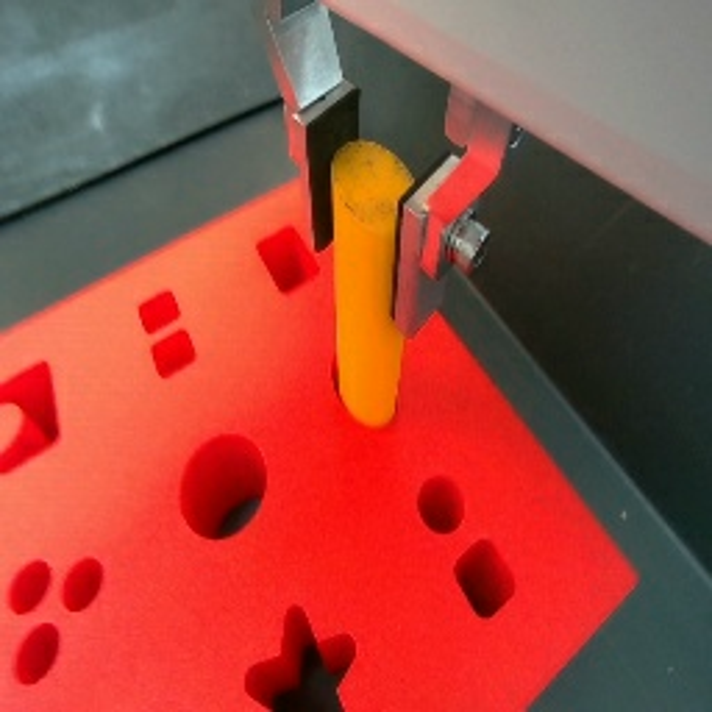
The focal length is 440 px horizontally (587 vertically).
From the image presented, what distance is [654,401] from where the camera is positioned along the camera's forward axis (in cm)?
20.7

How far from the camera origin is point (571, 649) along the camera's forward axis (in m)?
0.14

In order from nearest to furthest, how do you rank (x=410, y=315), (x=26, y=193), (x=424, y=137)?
(x=410, y=315) < (x=424, y=137) < (x=26, y=193)

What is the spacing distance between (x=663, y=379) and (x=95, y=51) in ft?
1.42

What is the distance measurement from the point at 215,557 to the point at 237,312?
94 millimetres

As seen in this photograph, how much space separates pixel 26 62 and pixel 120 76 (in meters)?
0.07

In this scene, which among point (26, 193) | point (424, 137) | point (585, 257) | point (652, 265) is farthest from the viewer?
point (26, 193)

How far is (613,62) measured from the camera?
61 millimetres

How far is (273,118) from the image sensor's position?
0.39 metres

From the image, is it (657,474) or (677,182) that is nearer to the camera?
(677,182)

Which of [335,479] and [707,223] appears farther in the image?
[335,479]

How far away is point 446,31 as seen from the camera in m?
0.08

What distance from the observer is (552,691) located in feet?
0.60

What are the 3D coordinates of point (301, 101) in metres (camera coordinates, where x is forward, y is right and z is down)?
(0.127, -0.014, -0.056)

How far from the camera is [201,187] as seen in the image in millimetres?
347

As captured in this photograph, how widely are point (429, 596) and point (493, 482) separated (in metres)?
0.04

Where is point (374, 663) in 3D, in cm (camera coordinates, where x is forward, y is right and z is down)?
(14.6, 0.9, 7.8)

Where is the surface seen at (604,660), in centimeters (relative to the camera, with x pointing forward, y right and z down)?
(18.7, 11.2, 10.0)

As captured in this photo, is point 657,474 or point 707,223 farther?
point 657,474

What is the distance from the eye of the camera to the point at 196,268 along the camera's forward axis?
0.24 m

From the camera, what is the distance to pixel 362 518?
0.17 m

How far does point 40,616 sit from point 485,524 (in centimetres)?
16.6

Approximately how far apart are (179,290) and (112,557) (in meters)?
0.11
